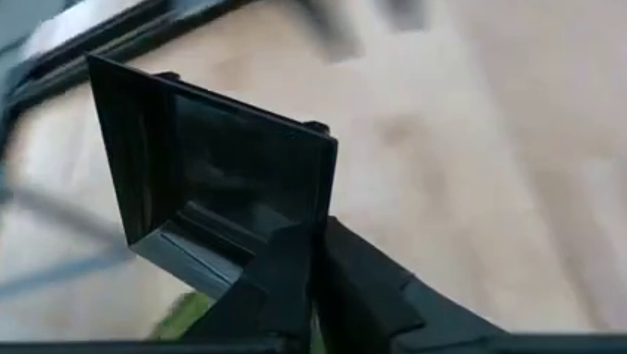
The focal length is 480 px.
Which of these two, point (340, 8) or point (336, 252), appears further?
point (340, 8)

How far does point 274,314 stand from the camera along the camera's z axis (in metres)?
0.065

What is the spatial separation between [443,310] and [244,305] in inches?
1.05

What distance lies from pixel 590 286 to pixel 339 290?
0.244m

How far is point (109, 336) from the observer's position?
1.260ft

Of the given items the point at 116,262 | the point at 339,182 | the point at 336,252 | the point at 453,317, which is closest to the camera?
the point at 453,317

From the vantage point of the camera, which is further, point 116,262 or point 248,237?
point 116,262

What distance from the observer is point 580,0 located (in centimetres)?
35.4

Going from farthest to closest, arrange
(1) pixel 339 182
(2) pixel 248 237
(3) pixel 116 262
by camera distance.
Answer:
(3) pixel 116 262 → (1) pixel 339 182 → (2) pixel 248 237

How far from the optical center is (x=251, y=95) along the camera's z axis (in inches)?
17.38

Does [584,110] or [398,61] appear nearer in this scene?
[584,110]

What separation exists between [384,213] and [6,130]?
0.516 meters

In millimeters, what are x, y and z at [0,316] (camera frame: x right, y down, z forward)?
(-305, 136, 443)

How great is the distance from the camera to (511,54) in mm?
357

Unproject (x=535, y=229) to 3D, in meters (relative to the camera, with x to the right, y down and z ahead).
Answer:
(0.129, 0.030, 0.299)

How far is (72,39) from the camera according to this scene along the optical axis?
60.3 cm

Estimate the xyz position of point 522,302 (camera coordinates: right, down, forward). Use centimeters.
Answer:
(11.4, 6.9, 28.4)

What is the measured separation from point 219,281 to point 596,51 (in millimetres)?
312

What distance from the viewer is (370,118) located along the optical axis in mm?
380

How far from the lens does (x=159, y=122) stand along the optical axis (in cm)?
12.8

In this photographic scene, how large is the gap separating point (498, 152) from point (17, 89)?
1.943ft

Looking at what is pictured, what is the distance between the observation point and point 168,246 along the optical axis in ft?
0.464

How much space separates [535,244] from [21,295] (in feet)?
1.461
